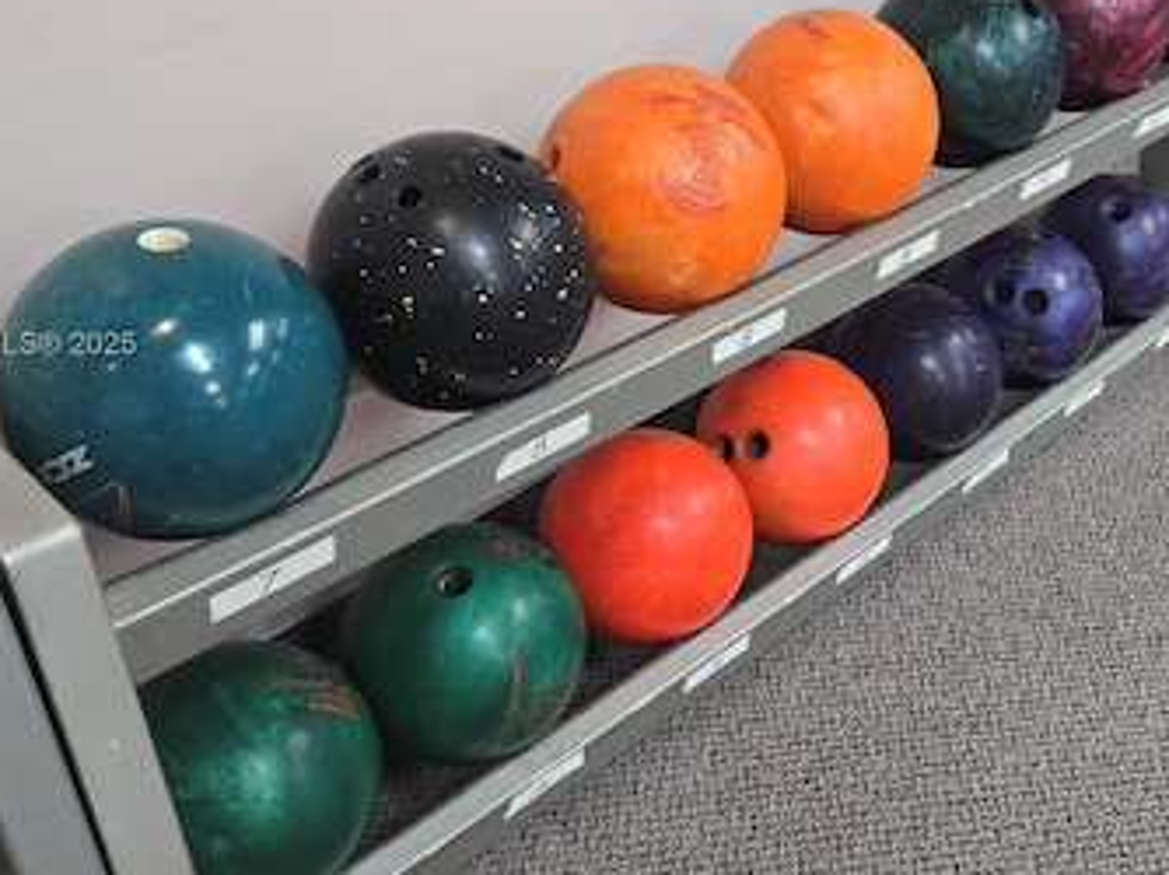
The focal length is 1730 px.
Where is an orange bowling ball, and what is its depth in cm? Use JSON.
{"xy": [670, 183], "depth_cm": 144.6}
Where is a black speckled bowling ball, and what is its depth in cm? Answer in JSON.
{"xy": [453, 267], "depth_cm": 131.1}
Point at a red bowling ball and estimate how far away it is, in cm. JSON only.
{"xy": [649, 533], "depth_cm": 163.1}
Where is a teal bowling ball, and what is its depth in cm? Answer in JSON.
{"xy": [169, 379], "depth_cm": 119.3}
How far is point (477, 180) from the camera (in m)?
1.347
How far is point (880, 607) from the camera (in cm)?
191.7
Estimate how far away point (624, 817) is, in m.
1.663
